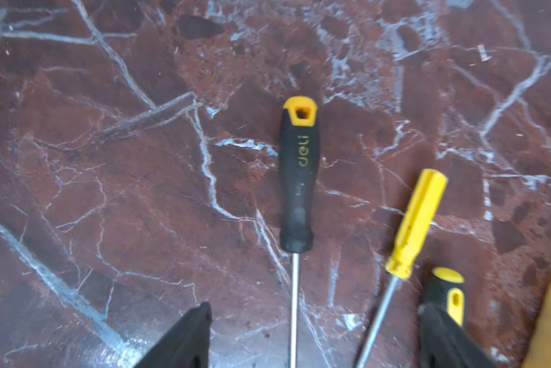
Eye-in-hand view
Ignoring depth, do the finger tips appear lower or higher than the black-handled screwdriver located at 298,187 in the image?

lower

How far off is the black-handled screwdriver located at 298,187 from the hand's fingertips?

approximately 0.087m

